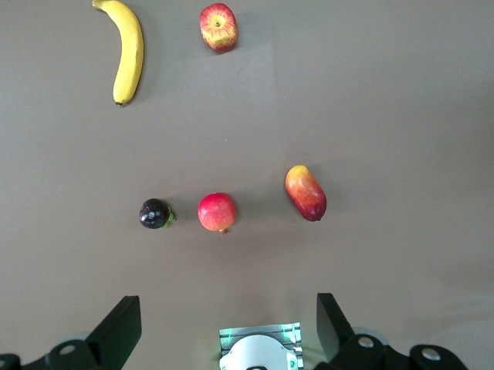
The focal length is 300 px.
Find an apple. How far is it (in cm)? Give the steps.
Location: (217, 19)
Edges: (201, 33), (236, 22)
Apparent size = sqrt((236 - 201)^2 + (33 - 22)^2) = 37 px
Actual size ≈ 6.4 cm
Distance from the camera = focal length * actual size / apparent size = 300 * 6.4 / 37 = 51.9 cm
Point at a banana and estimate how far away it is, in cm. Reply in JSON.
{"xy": [129, 71], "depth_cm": 56.3}
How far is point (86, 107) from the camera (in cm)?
60.2
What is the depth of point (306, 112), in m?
0.60
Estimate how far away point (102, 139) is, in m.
0.62
